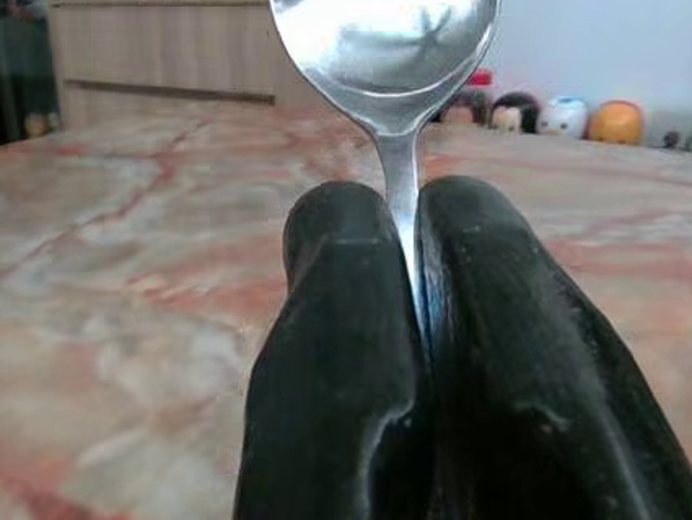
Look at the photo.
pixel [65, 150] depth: 76.6 cm
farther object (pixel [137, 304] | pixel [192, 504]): pixel [137, 304]
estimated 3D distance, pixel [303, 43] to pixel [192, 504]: 19.6 cm
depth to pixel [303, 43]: 10.7 cm
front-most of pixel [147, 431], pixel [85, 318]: pixel [147, 431]
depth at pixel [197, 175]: 65.4 cm
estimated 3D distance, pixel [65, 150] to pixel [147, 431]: 58.2 cm
